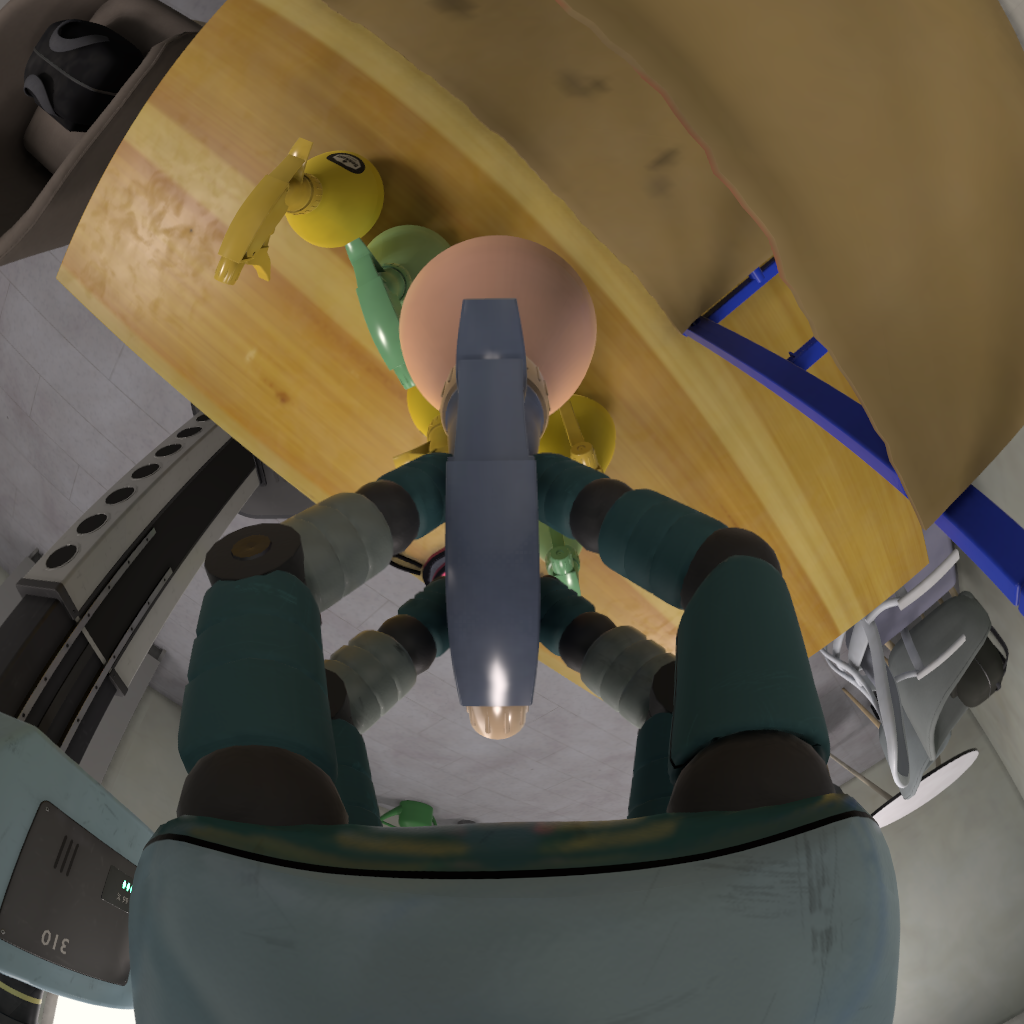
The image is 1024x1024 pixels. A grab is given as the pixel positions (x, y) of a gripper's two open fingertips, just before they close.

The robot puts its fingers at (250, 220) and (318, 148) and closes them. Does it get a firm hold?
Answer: No

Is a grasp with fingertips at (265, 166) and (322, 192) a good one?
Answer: Yes

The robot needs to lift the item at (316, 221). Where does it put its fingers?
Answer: [[223, 206], [292, 265]]

